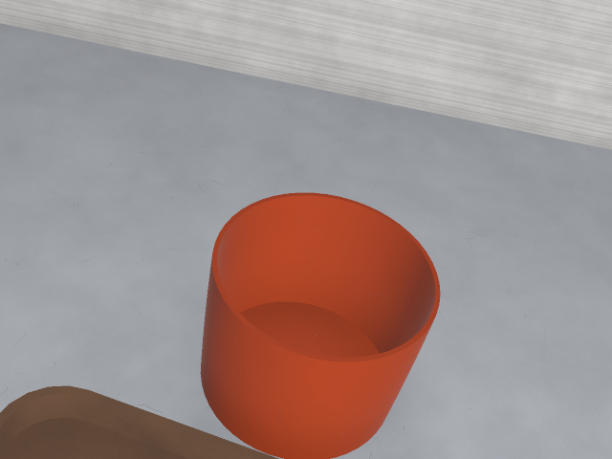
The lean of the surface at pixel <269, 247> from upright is 1°.
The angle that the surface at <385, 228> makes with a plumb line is 0°.
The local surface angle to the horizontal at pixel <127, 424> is 90°.
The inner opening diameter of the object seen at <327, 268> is 5 inches.
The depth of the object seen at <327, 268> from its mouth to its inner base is 4 inches.
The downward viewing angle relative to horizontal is 42°.
